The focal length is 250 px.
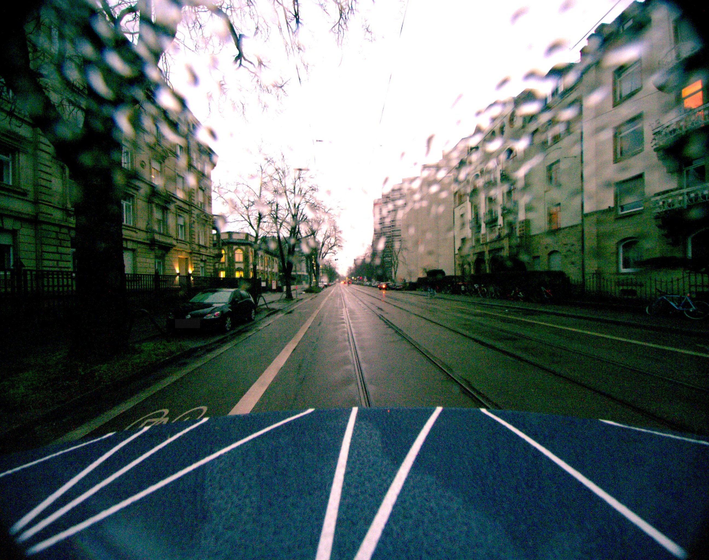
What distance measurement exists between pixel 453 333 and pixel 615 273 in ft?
52.2

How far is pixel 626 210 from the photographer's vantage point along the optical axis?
17.3 metres

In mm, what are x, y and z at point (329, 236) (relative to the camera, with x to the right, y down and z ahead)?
(-5764, -9969, 53986)

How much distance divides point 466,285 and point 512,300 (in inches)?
330

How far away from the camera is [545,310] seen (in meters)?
11.9

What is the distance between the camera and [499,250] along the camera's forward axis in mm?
23889

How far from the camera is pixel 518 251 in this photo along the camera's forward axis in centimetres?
2258

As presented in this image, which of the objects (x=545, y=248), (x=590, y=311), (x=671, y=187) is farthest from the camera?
(x=545, y=248)

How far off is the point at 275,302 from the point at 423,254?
3810cm

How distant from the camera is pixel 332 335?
779 centimetres

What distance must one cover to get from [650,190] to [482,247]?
43.4ft

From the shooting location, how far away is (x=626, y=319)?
9051mm

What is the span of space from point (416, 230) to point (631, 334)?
60.2 metres

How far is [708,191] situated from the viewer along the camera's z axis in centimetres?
1141

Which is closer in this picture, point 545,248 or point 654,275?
point 654,275

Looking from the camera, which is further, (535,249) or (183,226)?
(183,226)

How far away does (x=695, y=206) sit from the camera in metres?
11.2

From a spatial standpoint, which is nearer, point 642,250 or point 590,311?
point 590,311

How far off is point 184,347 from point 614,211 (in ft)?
77.9

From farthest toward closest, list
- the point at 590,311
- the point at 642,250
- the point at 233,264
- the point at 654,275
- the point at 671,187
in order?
the point at 233,264 > the point at 642,250 > the point at 654,275 > the point at 671,187 > the point at 590,311

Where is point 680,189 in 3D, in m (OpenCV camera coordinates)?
(16.23, -4.64, 12.45)

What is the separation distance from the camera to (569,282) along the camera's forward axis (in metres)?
18.8

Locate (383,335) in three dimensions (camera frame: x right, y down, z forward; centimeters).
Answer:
(85, 160, 762)
